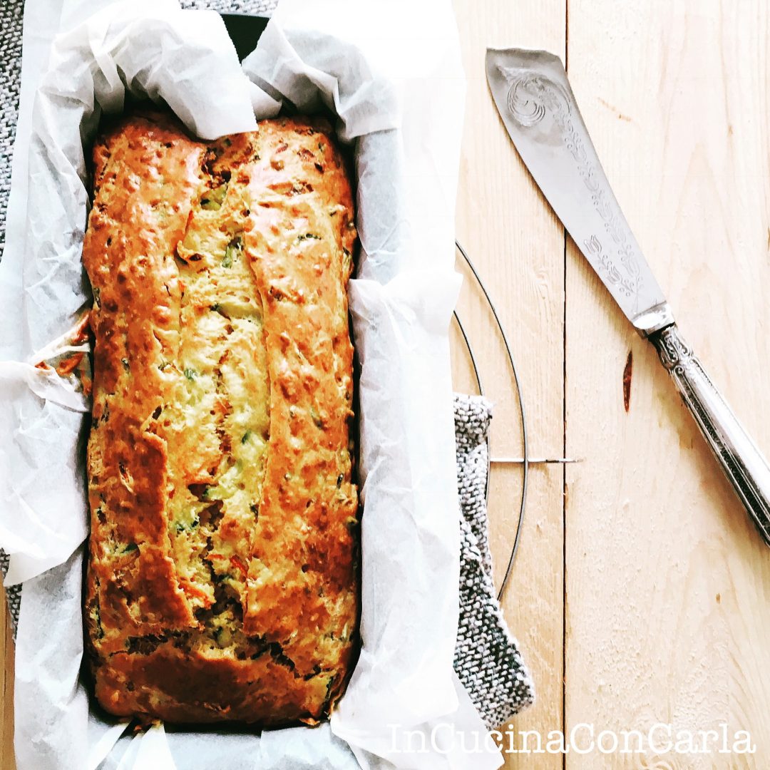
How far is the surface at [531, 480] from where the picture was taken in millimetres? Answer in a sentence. The surface at [531, 480] has a depth from the camera of 578 mm.
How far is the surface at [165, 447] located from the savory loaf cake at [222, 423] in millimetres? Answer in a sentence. The surface at [165, 447] and the savory loaf cake at [222, 423] sit about 26 mm from each other.
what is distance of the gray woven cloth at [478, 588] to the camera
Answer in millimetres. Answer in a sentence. The z-distance from the camera to the gray woven cloth at [478, 588] is 543 mm.
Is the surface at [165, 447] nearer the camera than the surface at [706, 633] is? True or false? True
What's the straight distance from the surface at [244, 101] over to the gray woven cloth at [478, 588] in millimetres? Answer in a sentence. Going straight from the surface at [244, 101] to the gray woven cloth at [478, 588] covers 232 mm.
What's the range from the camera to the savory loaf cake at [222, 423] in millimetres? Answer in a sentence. The distance from the camera to the savory loaf cake at [222, 423] is 502 mm.
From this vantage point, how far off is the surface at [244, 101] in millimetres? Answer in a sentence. The estimated depth of the surface at [244, 101] from the camera is 510 mm.
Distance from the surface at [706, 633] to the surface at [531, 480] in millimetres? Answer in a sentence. The distance from the surface at [531, 480] to the surface at [706, 633] is 110 mm.
